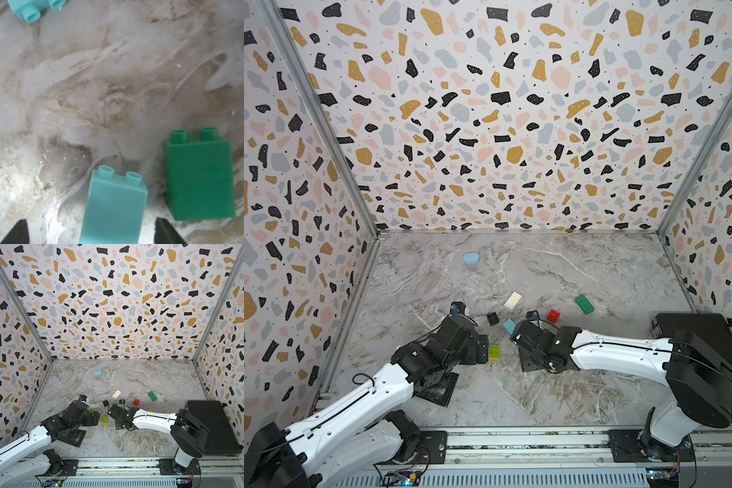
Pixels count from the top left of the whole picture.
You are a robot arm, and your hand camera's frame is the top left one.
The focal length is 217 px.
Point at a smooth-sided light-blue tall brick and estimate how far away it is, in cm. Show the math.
Position in the image: (111, 213)
Edges: (85, 207), (142, 219)
Span in pixels = sqrt((142 - 85)**2 + (219 - 207)**2) = 58 px
Actual span ~ 3.1 cm
Depth = focal length * actual span / span in pixels = 217 * 3.1 / 58 = 11.6 cm
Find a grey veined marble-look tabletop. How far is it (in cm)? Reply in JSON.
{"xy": [22, 76], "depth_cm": 13.2}
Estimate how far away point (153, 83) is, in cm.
12.7
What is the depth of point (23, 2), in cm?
11.4
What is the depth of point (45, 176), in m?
0.14
